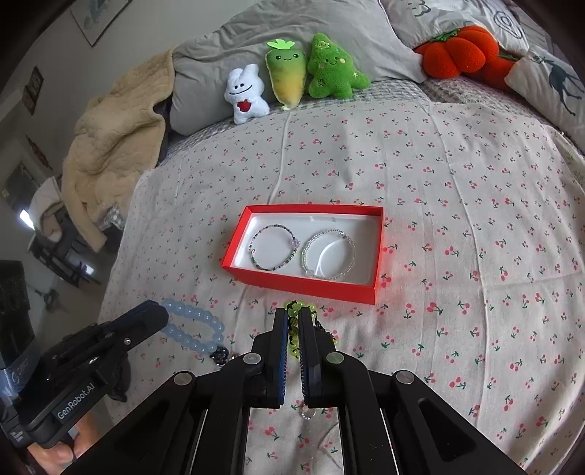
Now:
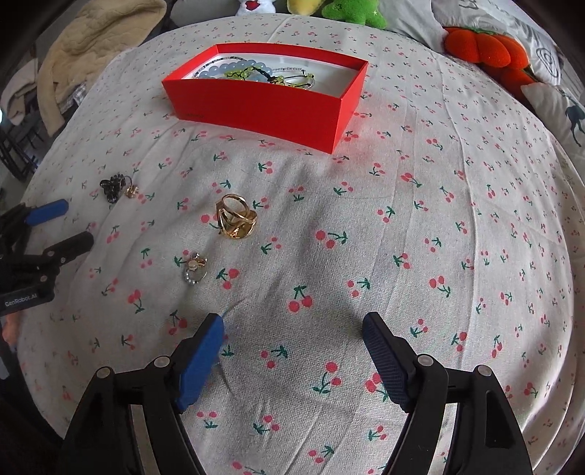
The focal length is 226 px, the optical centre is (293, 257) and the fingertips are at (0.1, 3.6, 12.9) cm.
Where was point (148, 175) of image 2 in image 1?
[244, 346]
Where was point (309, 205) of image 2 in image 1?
[368, 359]
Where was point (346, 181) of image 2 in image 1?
[388, 335]
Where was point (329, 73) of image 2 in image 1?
[355, 226]
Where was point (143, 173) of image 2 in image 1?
[239, 344]
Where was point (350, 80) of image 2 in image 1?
[375, 239]
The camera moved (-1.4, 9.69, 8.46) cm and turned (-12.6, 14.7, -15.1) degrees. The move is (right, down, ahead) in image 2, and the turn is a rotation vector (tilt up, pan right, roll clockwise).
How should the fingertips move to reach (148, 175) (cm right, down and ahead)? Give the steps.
Match in image 1: (244, 346)
Lens distortion: too large to triangulate
Estimated depth ~ 15.7 cm
Right of the camera ~ -12.7 cm
Down from the camera ~ -7.1 cm
From the fingertips = (right, down, depth) - fingertips = (-12.7, -7.1, 15.7) - (0.1, 3.6, 12.9) = (-12.8, -10.7, 2.8) cm
Between the fingers? no
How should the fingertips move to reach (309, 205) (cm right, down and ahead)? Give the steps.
Match in image 1: (368, 359)
Lens distortion: too large to triangulate
Estimated depth ~ 14.3 cm
Right of the camera = (x - centre x) * depth / focal length = (309 - 293) * 14.3 / 226 = 1.0 cm
Down from the camera = (y - centre y) * depth / focal length = (205 - 257) * 14.3 / 226 = -3.3 cm
From the fingertips = (right, down, depth) - fingertips = (1.0, -3.3, 14.3) - (0.1, 3.6, 12.9) = (0.9, -6.9, 1.4) cm
Between the fingers? no
